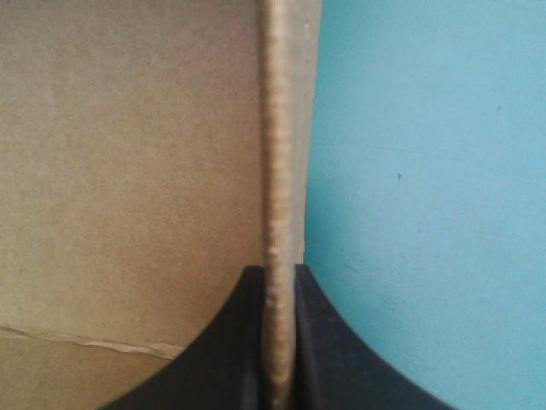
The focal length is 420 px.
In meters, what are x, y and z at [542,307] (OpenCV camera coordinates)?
(0.176, 0.079, 0.276)

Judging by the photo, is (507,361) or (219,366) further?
(507,361)

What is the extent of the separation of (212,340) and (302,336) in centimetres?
1.8

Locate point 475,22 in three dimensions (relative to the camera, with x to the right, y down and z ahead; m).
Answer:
(0.158, -0.126, 0.330)

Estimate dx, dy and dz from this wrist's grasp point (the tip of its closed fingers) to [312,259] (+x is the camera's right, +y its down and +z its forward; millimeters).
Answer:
(28, 22, 184)

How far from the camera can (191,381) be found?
0.216 ft

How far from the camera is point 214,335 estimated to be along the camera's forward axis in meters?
0.08

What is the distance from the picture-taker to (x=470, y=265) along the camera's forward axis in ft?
0.95

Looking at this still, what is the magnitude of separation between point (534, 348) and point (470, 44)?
0.22m

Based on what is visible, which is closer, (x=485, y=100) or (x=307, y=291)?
(x=307, y=291)

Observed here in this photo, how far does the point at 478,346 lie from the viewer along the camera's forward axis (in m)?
0.28

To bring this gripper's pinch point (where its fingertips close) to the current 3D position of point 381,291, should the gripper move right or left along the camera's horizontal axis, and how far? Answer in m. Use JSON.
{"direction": "right", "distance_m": 0.075}

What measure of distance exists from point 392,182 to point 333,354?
0.25 metres

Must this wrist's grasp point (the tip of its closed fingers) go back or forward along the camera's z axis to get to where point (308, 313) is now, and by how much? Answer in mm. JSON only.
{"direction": "back", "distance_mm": 31}

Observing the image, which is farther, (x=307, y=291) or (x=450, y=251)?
(x=450, y=251)

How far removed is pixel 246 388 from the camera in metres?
0.07

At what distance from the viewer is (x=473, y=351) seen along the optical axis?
276mm

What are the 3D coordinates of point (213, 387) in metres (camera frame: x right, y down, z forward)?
(-0.009, 0.030, 0.064)

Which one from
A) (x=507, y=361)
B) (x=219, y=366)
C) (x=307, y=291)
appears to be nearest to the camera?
(x=219, y=366)

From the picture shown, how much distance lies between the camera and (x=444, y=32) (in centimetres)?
33.3

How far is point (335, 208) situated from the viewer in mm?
313

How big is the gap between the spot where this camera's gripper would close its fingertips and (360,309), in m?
0.19

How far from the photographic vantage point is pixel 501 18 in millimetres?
327

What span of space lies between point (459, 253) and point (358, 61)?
164 mm

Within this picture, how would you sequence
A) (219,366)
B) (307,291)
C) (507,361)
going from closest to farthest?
1. (219,366)
2. (307,291)
3. (507,361)

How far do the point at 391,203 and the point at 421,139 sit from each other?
5.4 cm

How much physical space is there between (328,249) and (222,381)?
0.807ft
